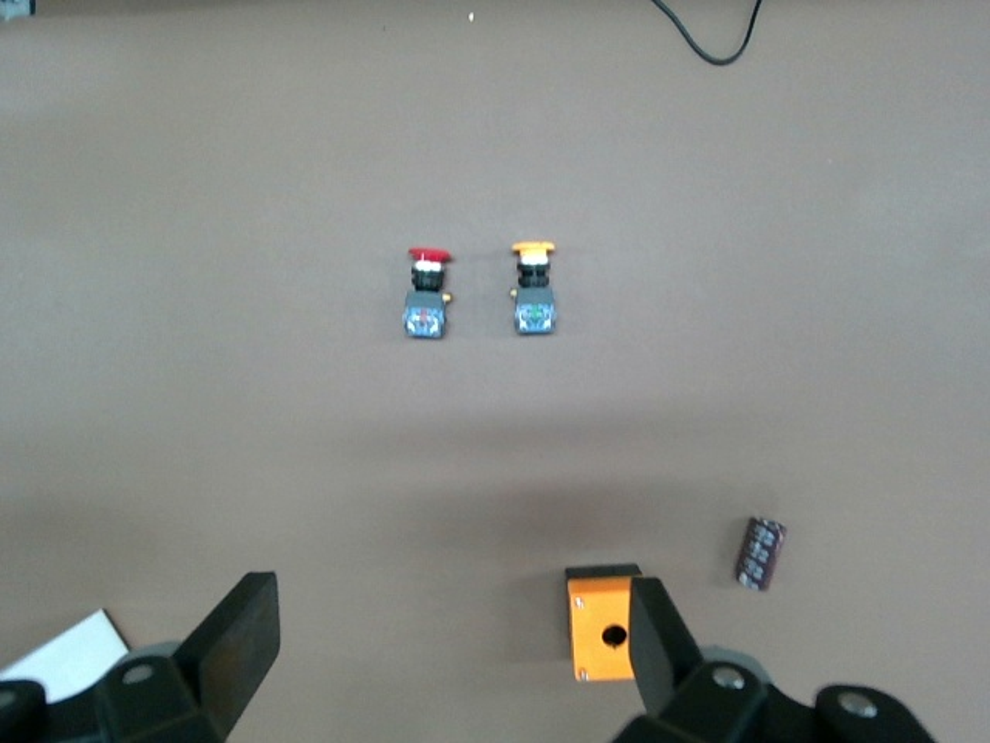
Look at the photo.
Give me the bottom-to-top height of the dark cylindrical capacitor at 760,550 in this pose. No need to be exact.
3 cm
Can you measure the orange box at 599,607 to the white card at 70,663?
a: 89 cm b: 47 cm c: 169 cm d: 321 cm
b
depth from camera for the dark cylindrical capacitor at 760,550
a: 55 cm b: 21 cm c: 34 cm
a
